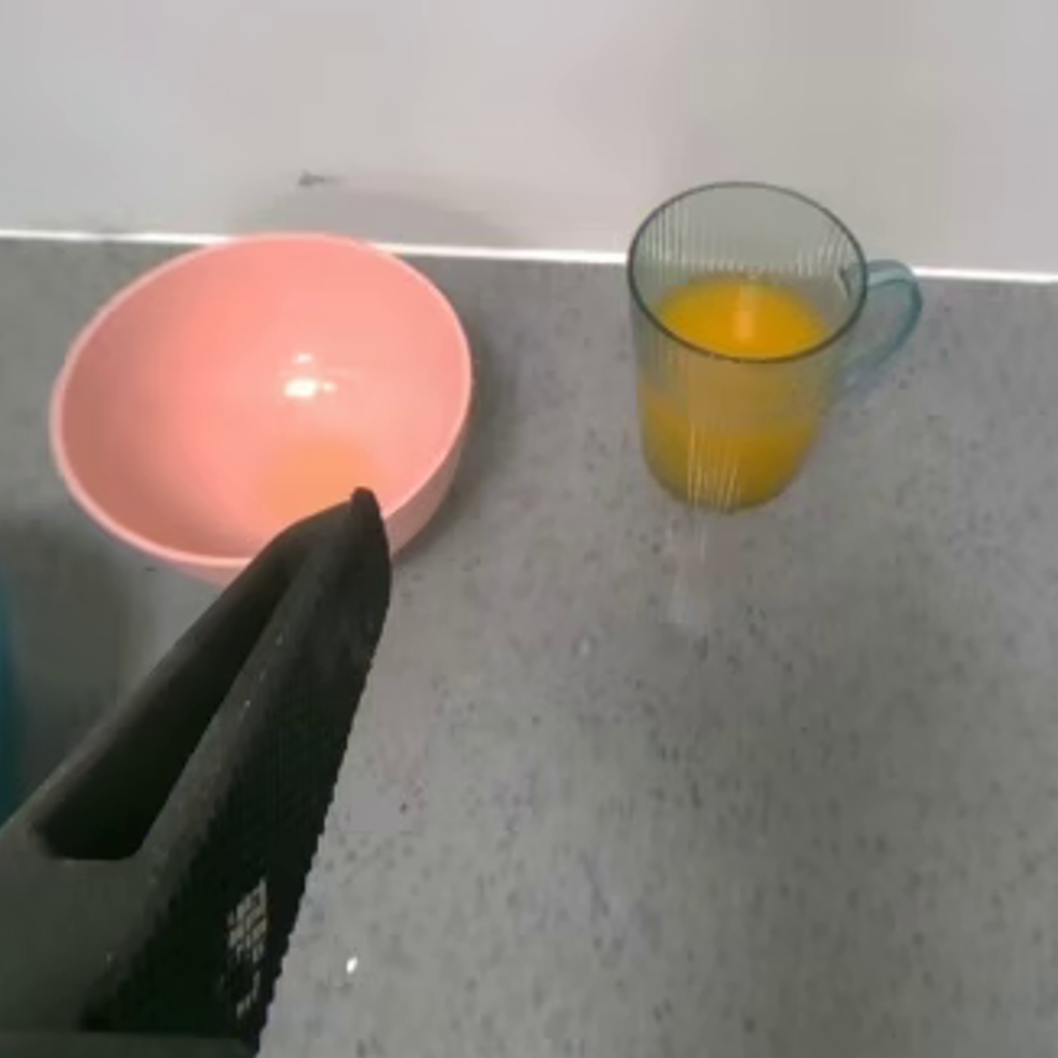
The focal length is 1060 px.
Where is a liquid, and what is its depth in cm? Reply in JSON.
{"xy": [735, 410], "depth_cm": 37.8}
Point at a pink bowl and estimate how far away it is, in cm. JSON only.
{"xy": [267, 374], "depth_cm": 43.1}
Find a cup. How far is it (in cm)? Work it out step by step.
Pixel: (770, 313)
Edge pixels: (642, 444), (830, 212)
Span in the image = √((830 - 642)² + (444 - 212)²) = 299 px
Real span ≈ 11.3 cm
Distance from the camera = focal length × real span / span in the image = 1060 × 11.3 / 299 = 40.1 cm
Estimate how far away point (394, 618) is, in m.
0.419
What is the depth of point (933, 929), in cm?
37.4
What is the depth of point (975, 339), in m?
0.498
